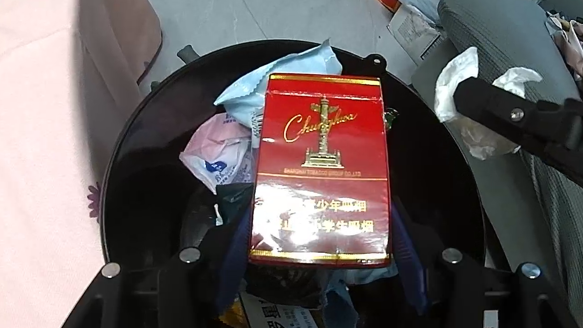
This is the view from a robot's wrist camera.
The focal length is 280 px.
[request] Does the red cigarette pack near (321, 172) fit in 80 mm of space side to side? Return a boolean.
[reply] True
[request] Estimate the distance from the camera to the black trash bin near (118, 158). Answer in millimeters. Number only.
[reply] 103
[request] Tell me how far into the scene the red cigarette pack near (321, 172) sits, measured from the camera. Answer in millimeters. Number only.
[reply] 111
